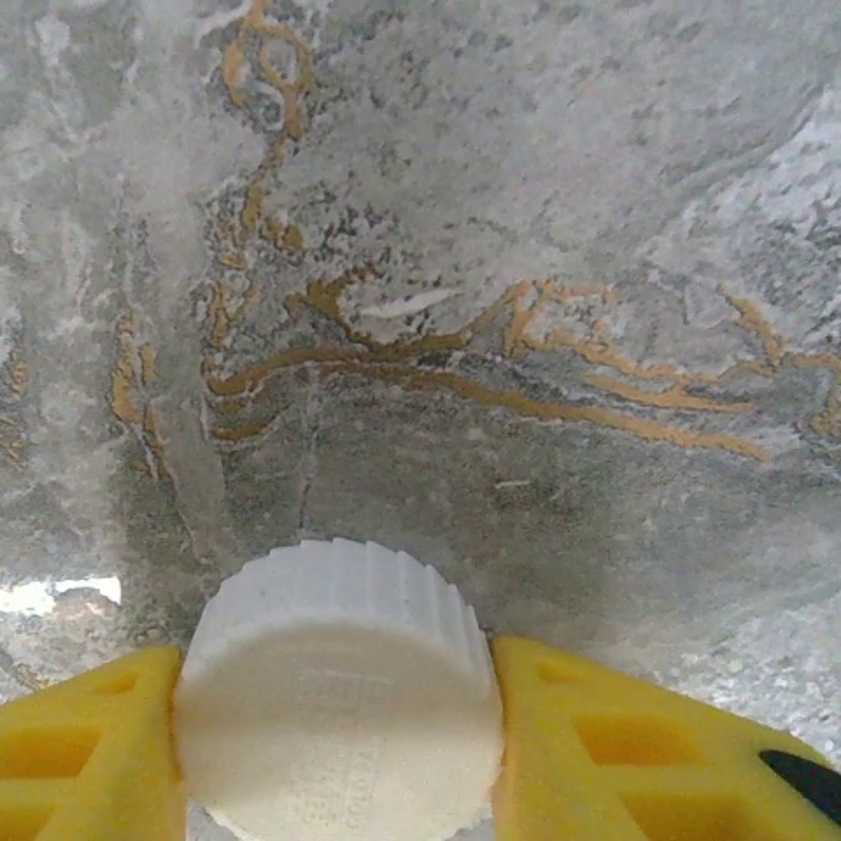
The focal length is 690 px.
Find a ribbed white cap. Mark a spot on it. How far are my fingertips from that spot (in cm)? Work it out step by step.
Where the fingertips would meet: pixel (336, 680), depth ≈ 9.3 cm
Ribbed white cap: pixel (339, 701), depth ≈ 7.8 cm
Ahead = object depth - fingertip depth = 7.8 - 9.3 = -1.5 cm
Right of the fingertips ≈ 0.0 cm
Down from the fingertips ≈ -0.3 cm
Straight-line distance = √(ahead² + right² + down²) = √((-1.5)² + 0.0² + (-0.3)²) = 1.5 cm
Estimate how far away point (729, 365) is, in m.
0.078
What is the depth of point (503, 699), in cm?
8.5
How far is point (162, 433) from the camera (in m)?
0.085
